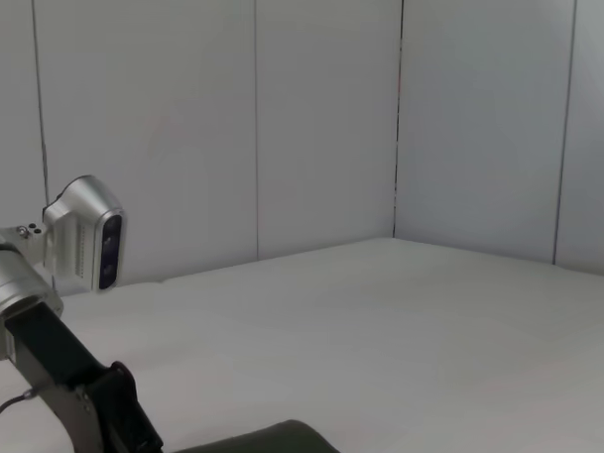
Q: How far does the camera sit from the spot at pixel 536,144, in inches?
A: 42.7 inches
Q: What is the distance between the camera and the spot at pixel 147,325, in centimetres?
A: 76.5 centimetres
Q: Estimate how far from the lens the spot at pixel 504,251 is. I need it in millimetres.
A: 1161 millimetres
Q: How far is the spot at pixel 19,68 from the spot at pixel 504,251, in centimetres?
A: 88.3 centimetres
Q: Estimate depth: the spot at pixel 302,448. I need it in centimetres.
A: 45.7 centimetres
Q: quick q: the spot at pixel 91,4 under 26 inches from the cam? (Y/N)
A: N
